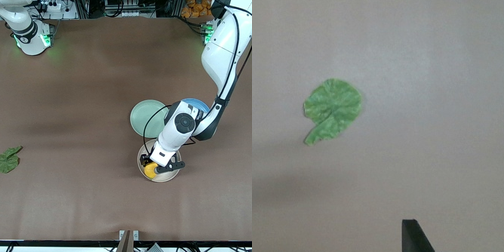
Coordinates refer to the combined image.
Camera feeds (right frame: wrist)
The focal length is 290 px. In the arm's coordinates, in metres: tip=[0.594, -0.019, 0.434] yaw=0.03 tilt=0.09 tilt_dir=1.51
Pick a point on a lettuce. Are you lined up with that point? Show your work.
Lettuce: pixel (333, 109)
Going straight down, the gripper lands at: (327, 140)
Error right in the image ≈ 0.013 m
Error up in the image ≈ 0.065 m
Image right, in the arm's axes = (cos(yaw), sin(yaw)) = (cos(0.03), sin(0.03)) = (1.000, 0.030)
Image up, in the arm's axes = (-sin(yaw), cos(yaw)) = (-0.030, 1.000)
Move = error right · image right + error up · image up = 0.013 · (1.000, 0.030) + 0.065 · (-0.030, 1.000) = (0.011, 0.065) m
New position = tip + move = (0.594, -0.019) + (0.011, 0.065) = (0.605, 0.046) m
Length of the move = √(0.011² + 0.065²) = 0.066 m
Lined up (within 0.02 m)? 0.066 ≥ 0.02, so no
